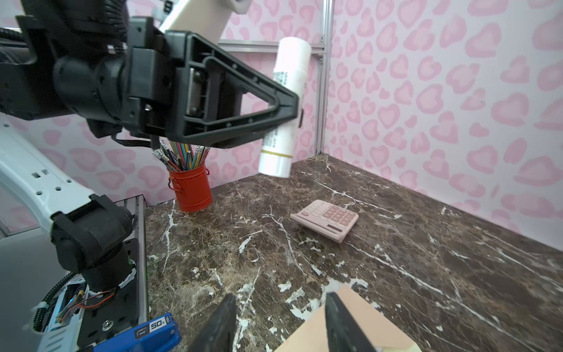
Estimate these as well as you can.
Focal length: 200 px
Operator: If y increases upward from the bottom of the image, is the y of the pink calculator minus the y of the tube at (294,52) positive or negative?
a) positive
b) negative
Robot: b)
Operator: With a depth crop keeping only points farther than some threshold, which of the tube or the pink calculator could be kept while the other is removed?
a) the tube
b) the pink calculator
Robot: b)
